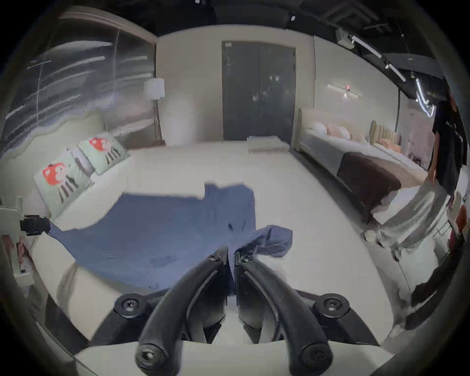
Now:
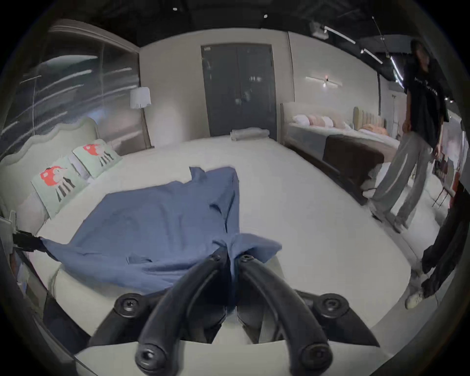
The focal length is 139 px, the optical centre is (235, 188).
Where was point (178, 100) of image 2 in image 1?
[193, 94]
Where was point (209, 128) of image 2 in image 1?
[223, 125]
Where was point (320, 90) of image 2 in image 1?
[340, 100]
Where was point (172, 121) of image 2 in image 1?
[186, 115]
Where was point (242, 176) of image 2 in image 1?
[261, 211]
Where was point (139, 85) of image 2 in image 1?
[153, 75]
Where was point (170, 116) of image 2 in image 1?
[184, 110]
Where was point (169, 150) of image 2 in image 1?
[180, 154]
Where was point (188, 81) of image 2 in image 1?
[205, 76]
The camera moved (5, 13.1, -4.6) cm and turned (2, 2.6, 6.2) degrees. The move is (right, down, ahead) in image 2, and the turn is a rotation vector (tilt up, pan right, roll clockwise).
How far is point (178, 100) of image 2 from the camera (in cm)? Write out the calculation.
Same point in image 1: (193, 94)
Lens distortion: too large to triangulate
Estimated depth ~ 229.2 cm
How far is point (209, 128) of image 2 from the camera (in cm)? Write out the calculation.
Same point in image 1: (223, 125)
Lens distortion: small
Corrected for the turn = (223, 125) rotated by (-2, -2.6, -6.2) degrees = (210, 132)
Disparity in y = 132 - 128 = 4 px, too small to triangulate
Estimated depth ~ 267.6 cm
